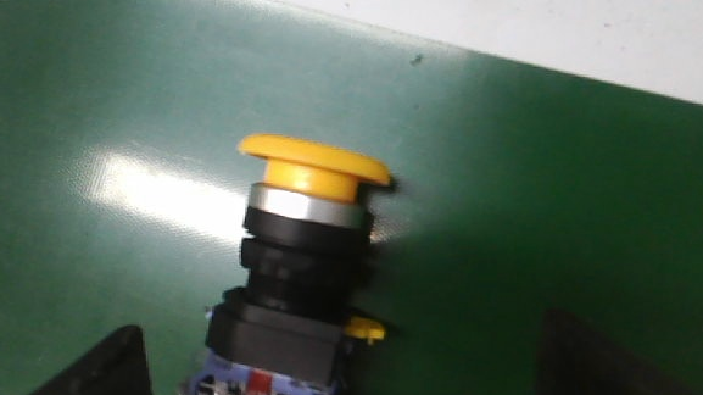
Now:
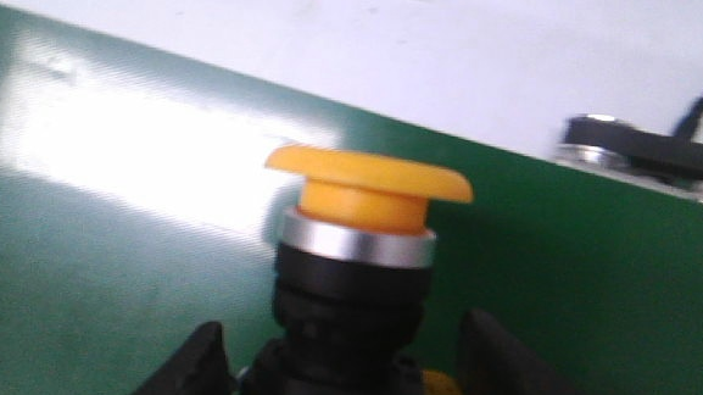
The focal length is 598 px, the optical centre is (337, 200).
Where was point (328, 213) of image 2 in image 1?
moved
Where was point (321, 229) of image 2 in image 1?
moved
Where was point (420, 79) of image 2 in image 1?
[627, 67]
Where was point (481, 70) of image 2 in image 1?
[702, 55]
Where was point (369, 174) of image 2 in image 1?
moved
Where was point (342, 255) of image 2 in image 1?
moved
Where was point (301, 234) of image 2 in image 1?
moved
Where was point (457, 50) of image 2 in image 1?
[671, 33]
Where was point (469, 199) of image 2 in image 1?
moved
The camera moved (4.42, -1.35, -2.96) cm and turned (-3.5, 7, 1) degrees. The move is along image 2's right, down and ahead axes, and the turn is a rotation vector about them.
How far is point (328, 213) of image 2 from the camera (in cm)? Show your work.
Same point in image 1: it moved, so can't triangulate
Depth by eye: about 10.2 cm
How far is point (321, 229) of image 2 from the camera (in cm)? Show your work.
Same point in image 1: it moved, so can't triangulate
Depth by eye: about 10.0 cm
